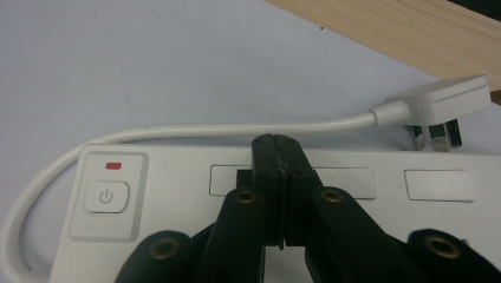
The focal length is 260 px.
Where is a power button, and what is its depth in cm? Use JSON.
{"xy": [106, 196], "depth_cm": 11.1}
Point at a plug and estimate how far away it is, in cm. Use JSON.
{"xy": [446, 99], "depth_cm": 11.8}
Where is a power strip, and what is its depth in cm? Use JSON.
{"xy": [150, 189], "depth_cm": 11.4}
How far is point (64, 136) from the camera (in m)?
0.149
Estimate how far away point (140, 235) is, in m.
0.108
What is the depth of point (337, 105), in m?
0.157
